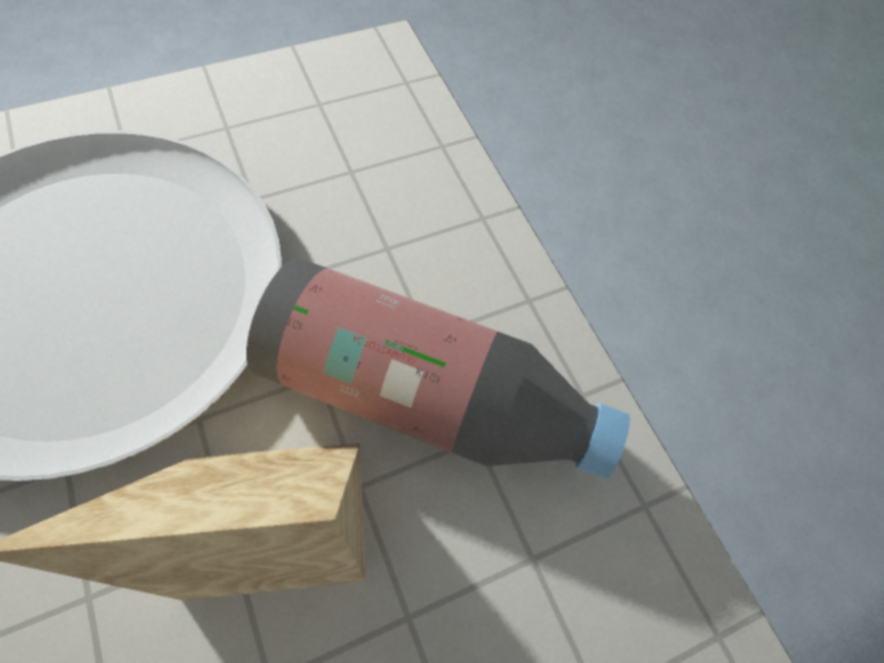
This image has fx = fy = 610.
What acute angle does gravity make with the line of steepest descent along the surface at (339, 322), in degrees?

80°

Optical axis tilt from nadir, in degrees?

27°

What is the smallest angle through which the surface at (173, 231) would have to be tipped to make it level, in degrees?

0°

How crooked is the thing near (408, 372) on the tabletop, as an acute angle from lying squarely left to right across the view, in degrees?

21°

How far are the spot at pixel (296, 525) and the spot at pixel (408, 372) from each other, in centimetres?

11.6 centimeters

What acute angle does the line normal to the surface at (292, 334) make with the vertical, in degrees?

33°

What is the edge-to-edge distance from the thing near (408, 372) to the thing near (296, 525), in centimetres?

1.3 centimeters

